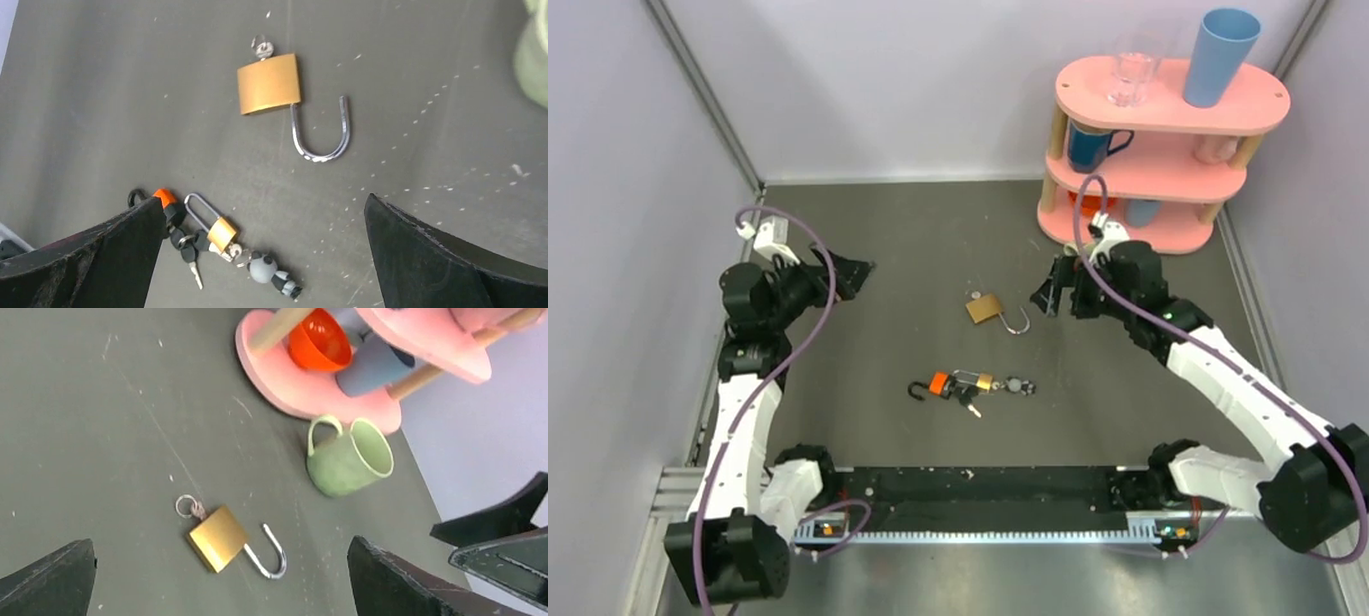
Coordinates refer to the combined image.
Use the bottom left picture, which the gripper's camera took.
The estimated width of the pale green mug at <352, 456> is 119 mm.
